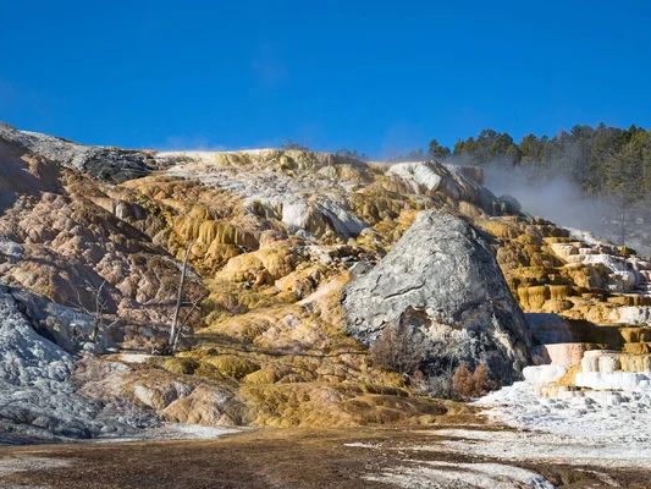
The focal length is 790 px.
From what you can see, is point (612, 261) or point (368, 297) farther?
point (612, 261)

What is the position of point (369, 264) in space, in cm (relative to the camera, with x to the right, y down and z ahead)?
(193, 89, 3479)

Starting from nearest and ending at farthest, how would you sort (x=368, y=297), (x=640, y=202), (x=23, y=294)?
1. (x=23, y=294)
2. (x=368, y=297)
3. (x=640, y=202)

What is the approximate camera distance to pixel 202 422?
20.9 metres

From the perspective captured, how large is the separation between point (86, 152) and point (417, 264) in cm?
2426

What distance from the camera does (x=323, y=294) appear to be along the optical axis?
32221mm

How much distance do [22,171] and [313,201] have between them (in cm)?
1574

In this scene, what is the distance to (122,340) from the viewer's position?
27.6m

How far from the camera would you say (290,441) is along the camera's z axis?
1683 cm

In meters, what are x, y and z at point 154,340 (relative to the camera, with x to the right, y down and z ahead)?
(-6.06, 3.40, 27.89)

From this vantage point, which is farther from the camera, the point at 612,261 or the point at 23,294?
the point at 612,261

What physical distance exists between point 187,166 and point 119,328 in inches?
849

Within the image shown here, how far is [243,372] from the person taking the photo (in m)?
25.5

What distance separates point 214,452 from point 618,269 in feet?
122

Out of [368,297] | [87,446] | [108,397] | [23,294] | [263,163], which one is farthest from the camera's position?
[263,163]

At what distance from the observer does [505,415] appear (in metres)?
22.5

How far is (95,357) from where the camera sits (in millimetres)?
24263

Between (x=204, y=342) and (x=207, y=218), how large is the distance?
43.7ft

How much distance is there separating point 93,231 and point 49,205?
2.32 meters

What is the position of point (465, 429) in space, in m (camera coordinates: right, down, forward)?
(3.42, 4.51, 19.29)

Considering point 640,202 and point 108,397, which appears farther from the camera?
point 640,202

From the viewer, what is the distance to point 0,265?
28.4m

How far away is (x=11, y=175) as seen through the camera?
116 ft
